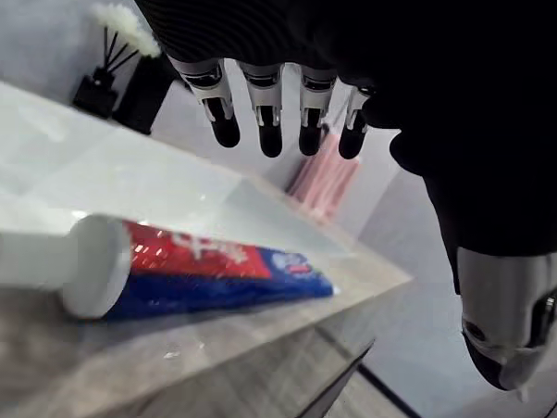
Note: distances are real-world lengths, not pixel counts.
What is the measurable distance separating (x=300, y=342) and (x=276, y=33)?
0.18 meters

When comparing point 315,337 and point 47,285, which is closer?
point 47,285

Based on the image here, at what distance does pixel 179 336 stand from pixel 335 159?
983mm

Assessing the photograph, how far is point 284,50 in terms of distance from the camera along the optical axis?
0.248ft

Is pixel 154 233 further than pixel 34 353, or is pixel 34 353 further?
pixel 154 233

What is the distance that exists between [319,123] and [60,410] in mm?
168

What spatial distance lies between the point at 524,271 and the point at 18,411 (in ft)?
0.48

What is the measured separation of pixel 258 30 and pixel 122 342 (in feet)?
0.39

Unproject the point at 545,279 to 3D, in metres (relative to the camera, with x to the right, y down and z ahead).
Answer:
(0.078, 0.021, 0.077)

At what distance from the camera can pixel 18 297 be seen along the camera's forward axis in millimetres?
106

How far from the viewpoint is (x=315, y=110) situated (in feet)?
0.48

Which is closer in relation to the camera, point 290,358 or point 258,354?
point 258,354

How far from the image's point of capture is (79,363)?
96mm

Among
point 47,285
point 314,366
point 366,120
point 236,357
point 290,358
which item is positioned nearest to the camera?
point 366,120

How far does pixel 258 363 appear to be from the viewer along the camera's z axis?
0.16m

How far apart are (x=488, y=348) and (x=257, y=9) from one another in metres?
0.13

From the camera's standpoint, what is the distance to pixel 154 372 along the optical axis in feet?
0.35

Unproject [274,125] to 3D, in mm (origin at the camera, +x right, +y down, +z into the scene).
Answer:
(-2, -49, 168)

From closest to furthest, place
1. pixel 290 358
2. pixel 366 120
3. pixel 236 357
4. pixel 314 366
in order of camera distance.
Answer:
pixel 366 120, pixel 236 357, pixel 290 358, pixel 314 366

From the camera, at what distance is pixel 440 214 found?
3.23 inches

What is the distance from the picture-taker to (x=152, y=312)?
12.6 cm

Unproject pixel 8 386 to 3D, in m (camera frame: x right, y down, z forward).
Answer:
(-0.076, 0.050, 0.079)

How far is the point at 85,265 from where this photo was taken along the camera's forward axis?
0.365 ft
